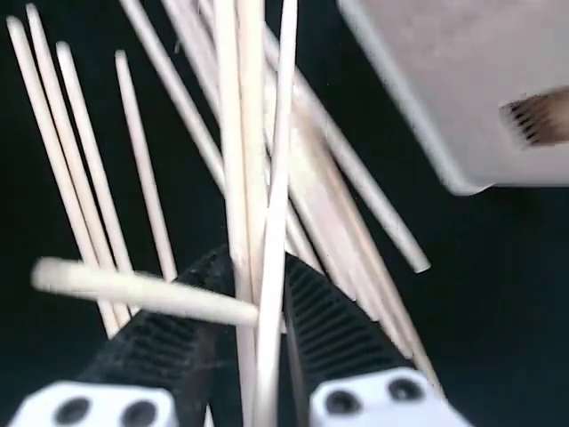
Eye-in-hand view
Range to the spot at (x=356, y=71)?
0.212 m.
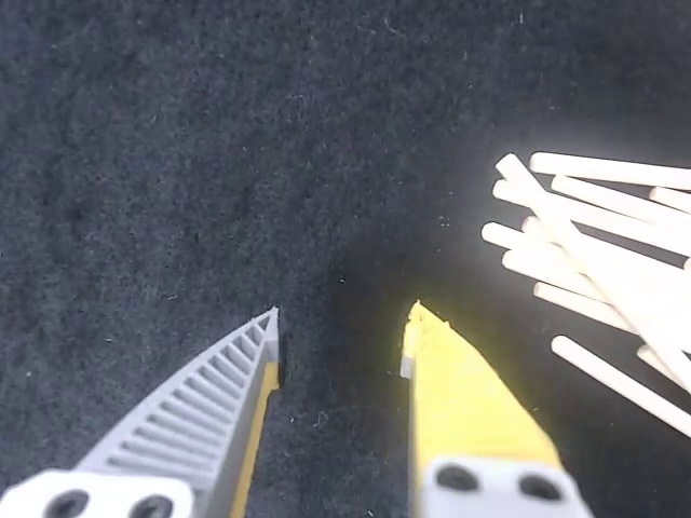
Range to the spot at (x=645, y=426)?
0.146 m.
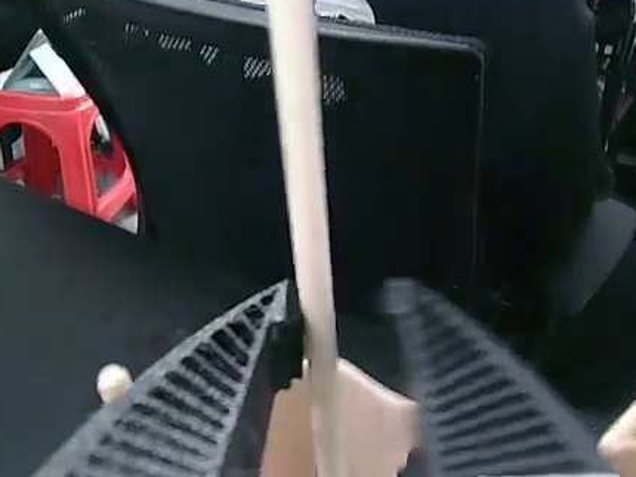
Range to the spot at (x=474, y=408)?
0.093 m.
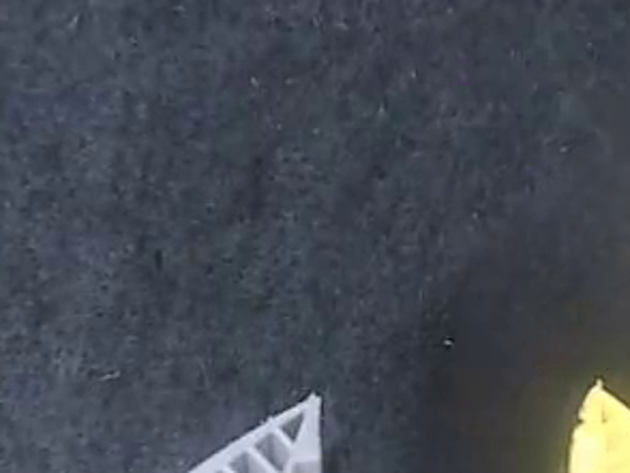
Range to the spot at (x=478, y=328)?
0.141 m.
